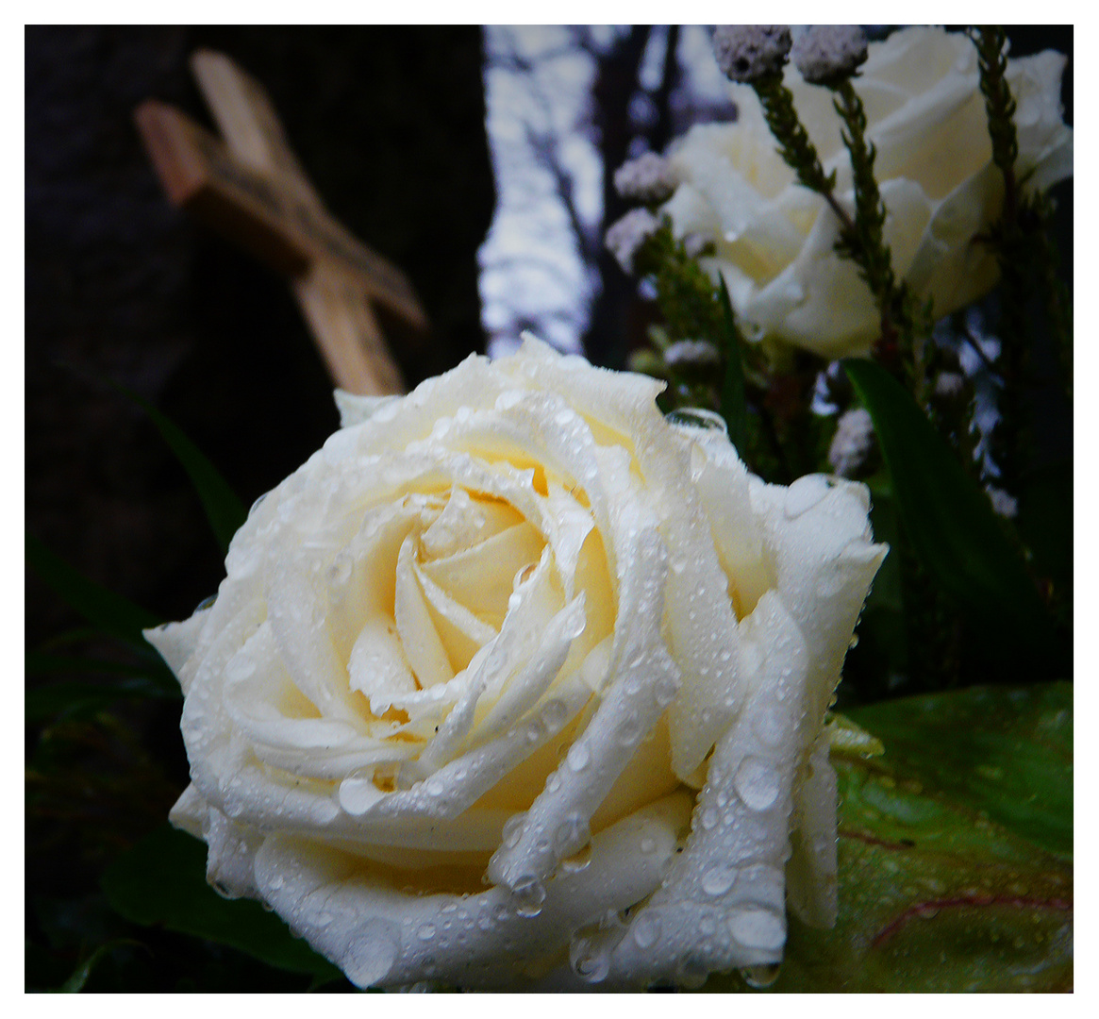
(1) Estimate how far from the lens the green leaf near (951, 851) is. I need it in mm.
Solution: Around 185 mm
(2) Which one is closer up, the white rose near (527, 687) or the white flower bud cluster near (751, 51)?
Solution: The white rose
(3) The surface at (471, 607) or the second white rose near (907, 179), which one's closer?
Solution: The surface at (471, 607)
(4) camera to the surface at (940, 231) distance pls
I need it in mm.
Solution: Around 236 mm
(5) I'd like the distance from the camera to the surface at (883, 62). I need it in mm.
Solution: Around 242 mm
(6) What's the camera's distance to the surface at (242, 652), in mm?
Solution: Around 174 mm
